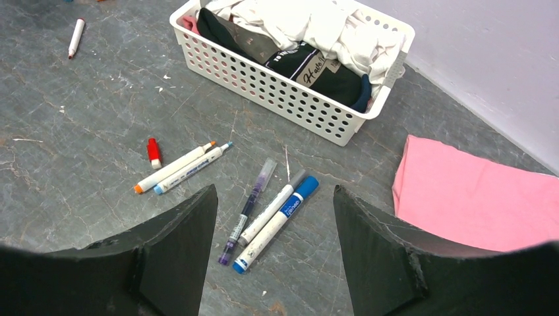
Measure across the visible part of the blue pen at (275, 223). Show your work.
Physical size ≈ 14.1 cm
Edges: (236, 270), (315, 178)
Size in pixels = √((315 - 236)² + (270 - 178)²) = 121 px
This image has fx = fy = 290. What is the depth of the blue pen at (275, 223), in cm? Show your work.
Depth = focal length × physical size / size in pixels = 290 × 14.1 / 121 = 33.8 cm
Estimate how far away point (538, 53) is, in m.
0.390
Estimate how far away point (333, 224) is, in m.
0.347
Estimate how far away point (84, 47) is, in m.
0.436
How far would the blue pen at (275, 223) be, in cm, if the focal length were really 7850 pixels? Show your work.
Depth = focal length × physical size / size in pixels = 7850 × 14.1 / 121 = 914.8 cm
